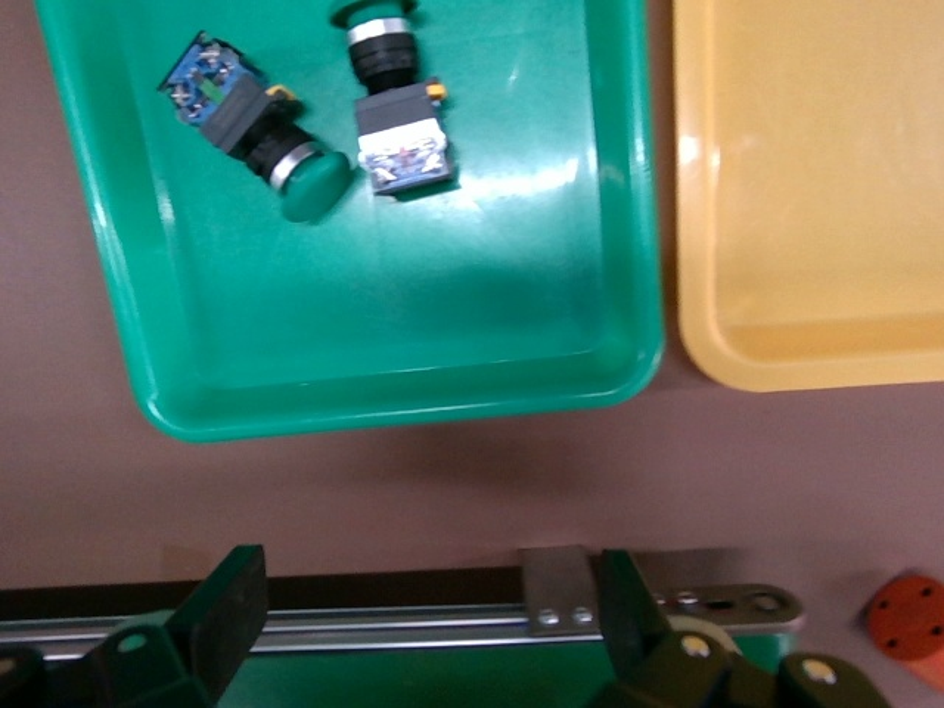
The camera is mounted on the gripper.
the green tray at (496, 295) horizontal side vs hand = right
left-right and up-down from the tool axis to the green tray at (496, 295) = 22 mm right and 75 mm up
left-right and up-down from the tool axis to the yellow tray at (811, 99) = 160 mm right and 162 mm up
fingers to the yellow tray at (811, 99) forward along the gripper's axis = 103 mm
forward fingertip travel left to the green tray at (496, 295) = 123 mm
